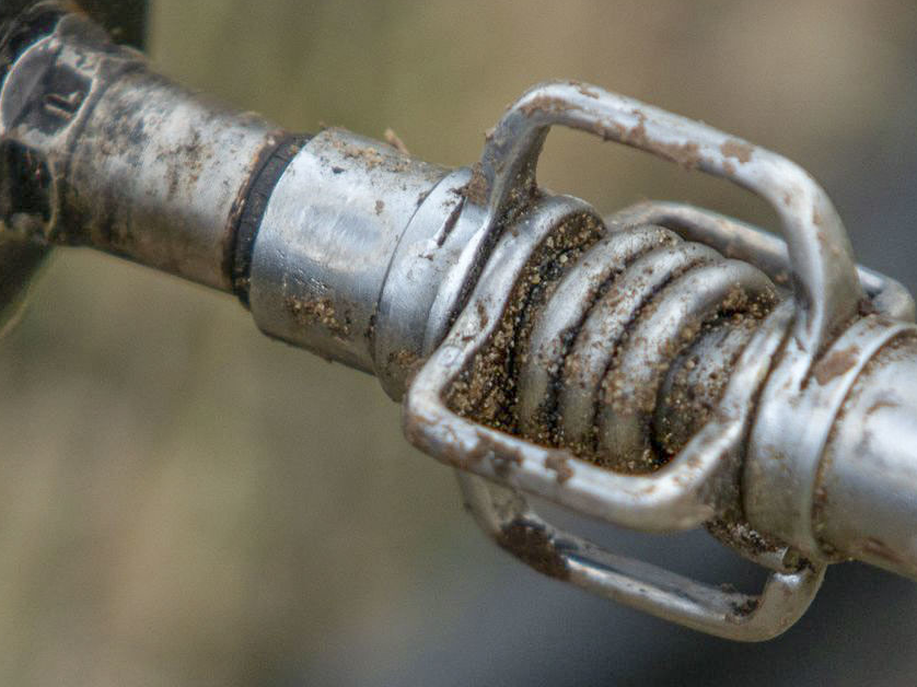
i need the depth for the coiled spring
[mm] 176
I want the one farther from the camera, pixel <893, 379> or pixel <99, 88>. pixel <99, 88>
Let me know the depth of pixel <443, 392>. [mm] 175
distance from camera to pixel <378, 187> (mm)? 186
Please compute the straight-line distance between the coiled spring near <631, 345> and pixel <443, 392>. [mm] 14
